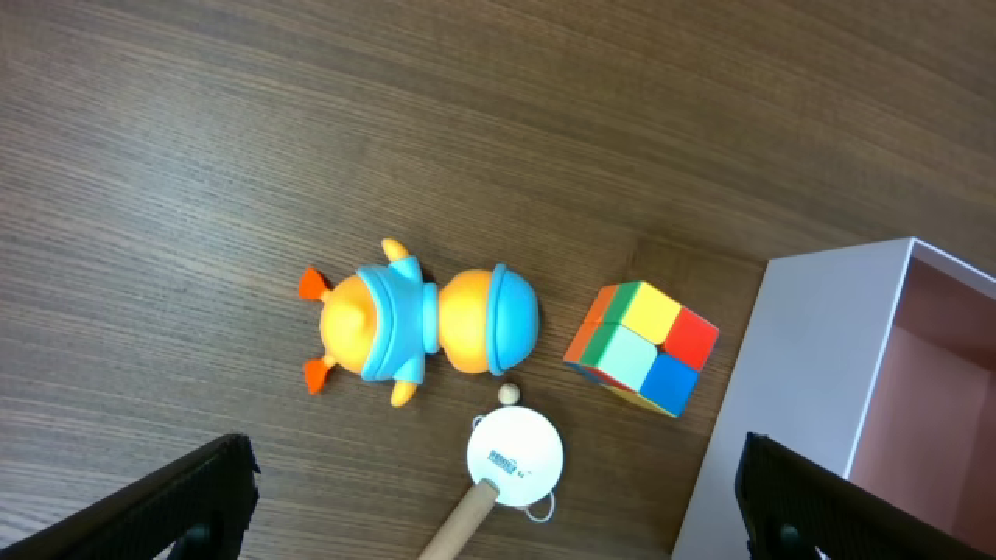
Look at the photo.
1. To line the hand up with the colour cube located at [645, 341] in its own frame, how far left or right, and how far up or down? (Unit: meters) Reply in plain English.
Aligning the claw with the colour cube located at [645, 341] in the end effector's frame takes 0.071 meters right and 0.061 meters down.
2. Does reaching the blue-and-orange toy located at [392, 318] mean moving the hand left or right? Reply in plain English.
For alignment with the blue-and-orange toy located at [392, 318], the direction of travel is left.
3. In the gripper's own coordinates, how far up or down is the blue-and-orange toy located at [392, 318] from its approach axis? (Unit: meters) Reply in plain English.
The gripper's vertical error to the blue-and-orange toy located at [392, 318], expressed in its own frame, is 0.040 meters down.
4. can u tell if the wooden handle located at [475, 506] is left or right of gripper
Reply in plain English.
In this image, the wooden handle located at [475, 506] sits on the gripper's left.
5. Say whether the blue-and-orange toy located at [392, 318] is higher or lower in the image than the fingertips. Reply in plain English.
In the image, the blue-and-orange toy located at [392, 318] appears higher than the fingertips.
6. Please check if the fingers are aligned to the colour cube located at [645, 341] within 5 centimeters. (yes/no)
No.
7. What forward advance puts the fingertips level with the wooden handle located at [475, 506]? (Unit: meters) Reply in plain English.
Looking down the gripper's axis, the fingertips are behind the wooden handle located at [475, 506] by 0.108 meters.
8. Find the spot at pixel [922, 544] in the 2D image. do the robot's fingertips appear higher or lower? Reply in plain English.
The robot's fingertips are higher in the 2D image.
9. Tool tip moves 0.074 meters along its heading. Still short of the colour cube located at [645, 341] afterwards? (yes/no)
Yes.
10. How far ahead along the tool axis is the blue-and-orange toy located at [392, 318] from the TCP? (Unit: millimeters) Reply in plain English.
Along the gripper's pointing direction, the blue-and-orange toy located at [392, 318] lies ahead of the fingertips by 122 millimeters.
